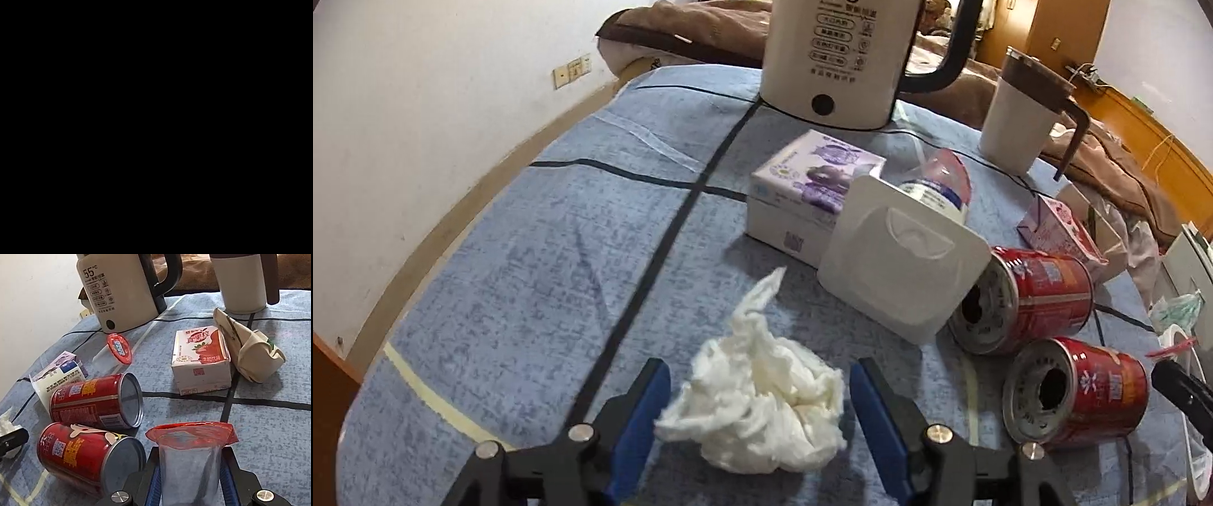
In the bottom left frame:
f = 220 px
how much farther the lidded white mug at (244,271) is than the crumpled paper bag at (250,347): 0.10 metres.
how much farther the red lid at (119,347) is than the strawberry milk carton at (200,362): 0.10 metres.
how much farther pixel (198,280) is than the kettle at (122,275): 0.33 metres.
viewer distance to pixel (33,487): 0.19 metres.
